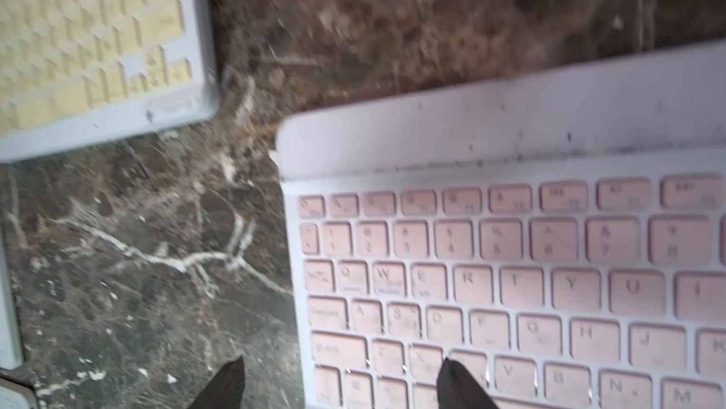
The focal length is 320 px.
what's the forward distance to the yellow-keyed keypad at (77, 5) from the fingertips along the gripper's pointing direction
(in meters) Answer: Approximately 0.155 meters.
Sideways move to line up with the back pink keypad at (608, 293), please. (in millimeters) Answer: Just about 95 millimeters to the right.
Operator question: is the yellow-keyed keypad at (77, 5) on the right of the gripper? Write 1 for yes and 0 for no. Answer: 0
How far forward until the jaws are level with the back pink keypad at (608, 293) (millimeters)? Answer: That'd be 25 millimeters.
